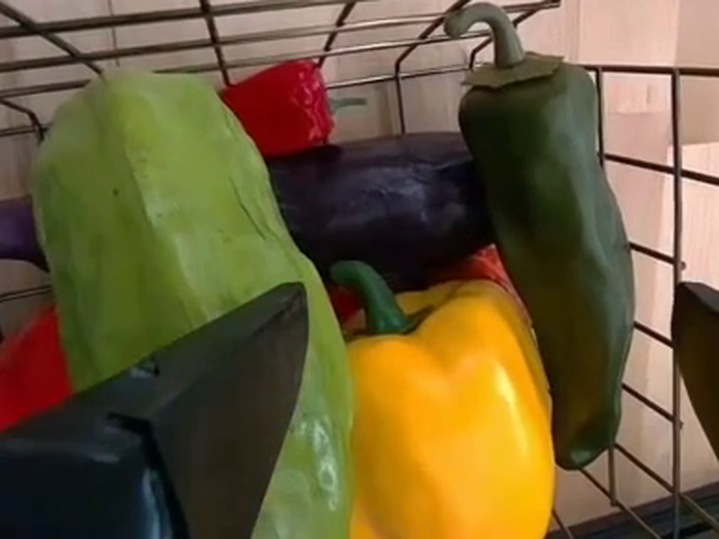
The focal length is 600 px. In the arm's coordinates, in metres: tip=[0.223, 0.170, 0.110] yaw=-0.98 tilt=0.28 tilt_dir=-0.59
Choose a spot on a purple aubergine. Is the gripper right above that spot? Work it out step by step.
Purple aubergine: at (381, 205)
Going straight down, the gripper lands at: (410, 205)
Gap right in the picture ~ -0.009 m
Gap up in the picture ~ 0.000 m
Picture right, in the arm's axes = (cos(yaw), sin(yaw)) = (cos(-0.98), sin(-0.98)) = (0.557, -0.830)
Picture up, in the arm's axes = (-sin(yaw), cos(yaw)) = (0.830, 0.557)
Move = gap right * picture right + gap up * picture up = -0.009 * (0.557, -0.830) + 0.000 * (0.830, 0.557) = (-0.005, 0.007) m
Target = tip + move = (0.223, 0.170) + (-0.005, 0.007) = (0.218, 0.177) m
Length of the move = sqrt((-0.005)**2 + 0.007**2) = 0.009 m
Lined up (within 0.02 m)? 0.009 < 0.02, so yes
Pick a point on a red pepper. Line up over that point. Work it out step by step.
Red pepper: at (283, 107)
Going straight down, the gripper lands at: (410, 205)
Gap right in the picture ~ -0.036 m
Gap up in the picture ~ 0.029 m
Picture right, in the arm's axes = (cos(yaw), sin(yaw)) = (cos(-0.98), sin(-0.98)) = (0.557, -0.830)
Picture up, in the arm's axes = (-sin(yaw), cos(yaw)) = (0.830, 0.557)
Move = gap right * picture right + gap up * picture up = -0.036 * (0.557, -0.830) + 0.029 * (0.830, 0.557) = (0.004, 0.046) m
Target = tip + move = (0.223, 0.170) + (0.004, 0.046) = (0.227, 0.216) m
Length of the move = sqrt(0.004**2 + 0.046**2) = 0.046 m
Lined up before moving (within 0.02 m)? 0.046 >= 0.02, so no
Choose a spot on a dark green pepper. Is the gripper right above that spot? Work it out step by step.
Dark green pepper: at (529, 104)
Going straight down, the gripper lands at: (410, 205)
Gap right in the picture ~ 0.022 m
Gap up in the picture ~ 0.033 m
Picture right, in the arm's axes = (cos(yaw), sin(yaw)) = (cos(-0.98), sin(-0.98)) = (0.557, -0.830)
Picture up, in the arm's axes = (-sin(yaw), cos(yaw)) = (0.830, 0.557)
Move = gap right * picture right + gap up * picture up = 0.022 * (0.557, -0.830) + 0.033 * (0.830, 0.557) = (0.040, 0.000) m
Target = tip + move = (0.223, 0.170) + (0.040, 0.000) = (0.263, 0.170) m
Length of the move = sqrt(0.040**2 + 0.000**2) = 0.040 m
Lined up (within 0.02 m)? 0.040 >= 0.02, so no
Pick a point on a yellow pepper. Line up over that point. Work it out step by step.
Yellow pepper: at (451, 440)
Going straight down, the gripper lands at: (410, 205)
Gap right in the picture ~ -0.003 m
Gap up in the picture ~ -0.045 m
Picture right, in the arm's axes = (cos(yaw), sin(yaw)) = (cos(-0.98), sin(-0.98)) = (0.557, -0.830)
Picture up, in the arm's axes = (-sin(yaw), cos(yaw)) = (0.830, 0.557)
Move = gap right * picture right + gap up * picture up = -0.003 * (0.557, -0.830) + (-0.045) * (0.830, 0.557) = (-0.039, -0.023) m
Target = tip + move = (0.223, 0.170) + (-0.039, -0.023) = (0.184, 0.147) m
Length of the move = sqrt((-0.039)**2 + (-0.023)**2) = 0.045 m
Lined up before moving (within 0.02 m)? 0.045 >= 0.02, so no
